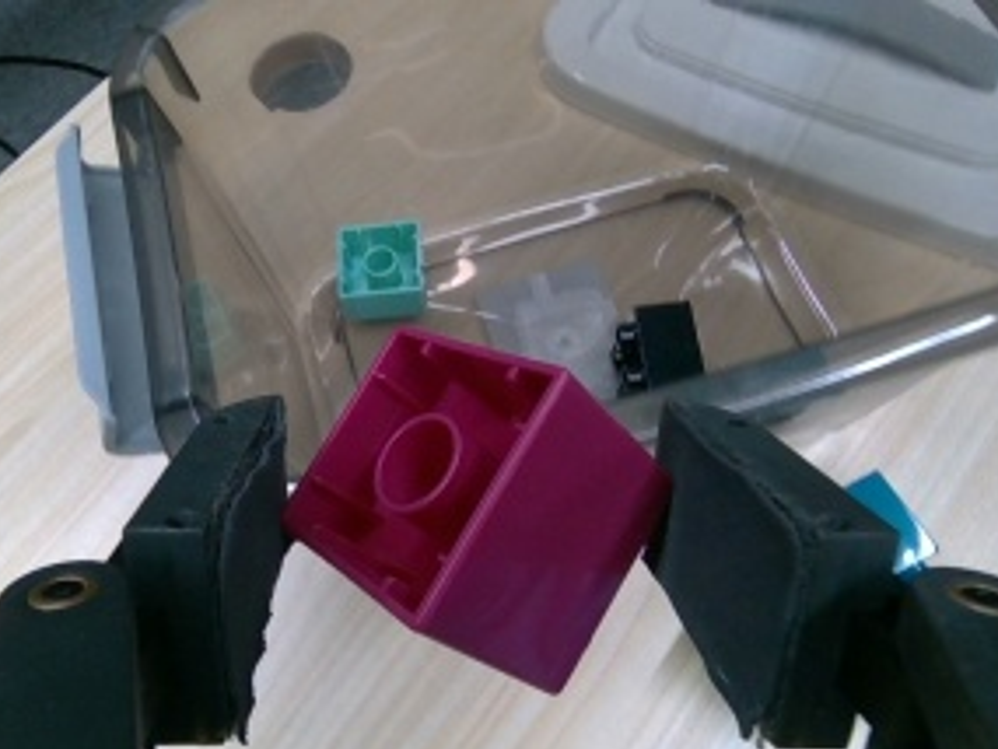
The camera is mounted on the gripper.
<question>If the gripper were directly over the black brick at x=663, y=344 but should be over the magenta brick at x=470, y=505, which way should it shift to correct the error, left or right?
A. left
B. right</question>
<answer>A</answer>
<question>To reach the magenta brick at x=470, y=505 starting at the black brick at x=663, y=344, which would be the wrong way to move in the image, right or left?
A. left
B. right</question>
<answer>B</answer>
